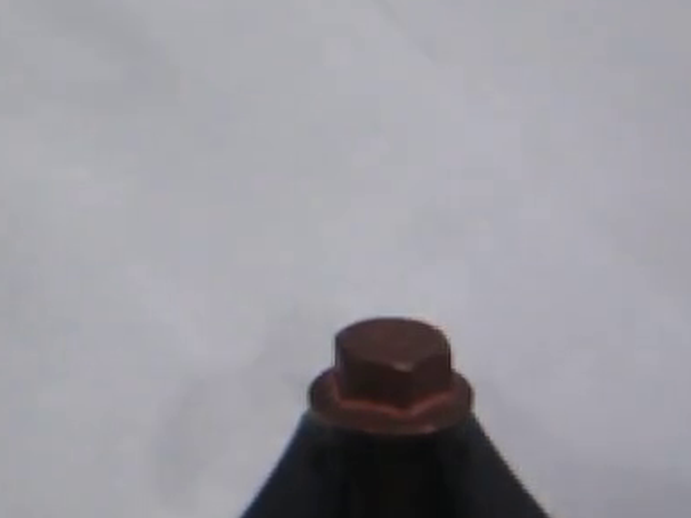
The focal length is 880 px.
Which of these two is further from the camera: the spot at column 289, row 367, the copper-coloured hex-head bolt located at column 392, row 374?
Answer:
The spot at column 289, row 367 sits farther back.
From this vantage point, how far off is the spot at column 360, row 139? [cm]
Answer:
51.9 cm.
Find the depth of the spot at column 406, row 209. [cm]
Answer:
Depth: 50.4 cm.
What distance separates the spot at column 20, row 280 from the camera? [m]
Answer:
That's 0.362 m.
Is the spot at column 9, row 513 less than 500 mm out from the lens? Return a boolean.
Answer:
true
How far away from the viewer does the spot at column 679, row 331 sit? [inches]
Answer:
It's 22.2 in away.
